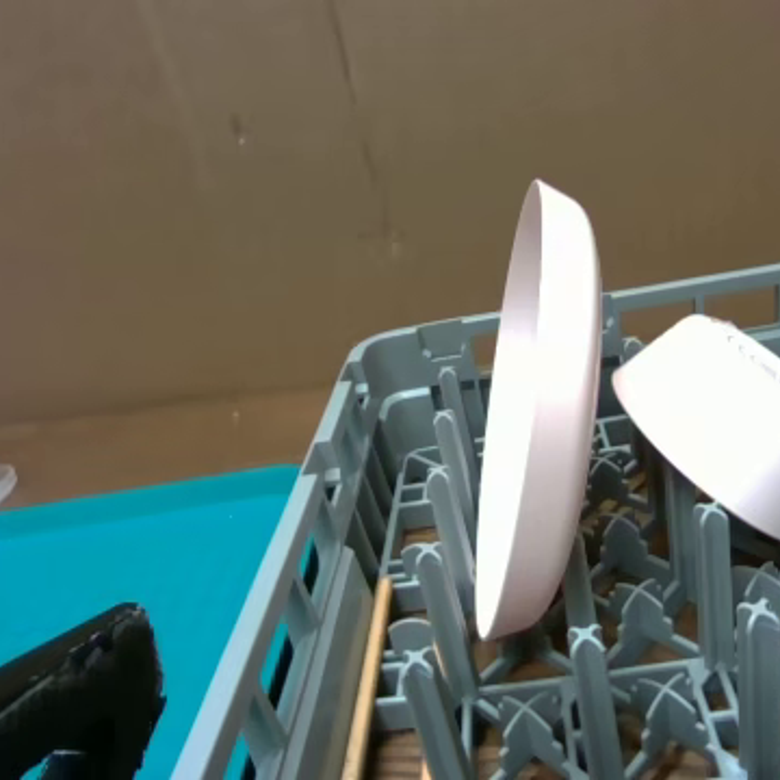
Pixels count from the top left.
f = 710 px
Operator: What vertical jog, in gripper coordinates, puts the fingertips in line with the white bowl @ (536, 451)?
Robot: Down: 1.3 inches.
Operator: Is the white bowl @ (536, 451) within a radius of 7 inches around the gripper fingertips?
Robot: Yep.
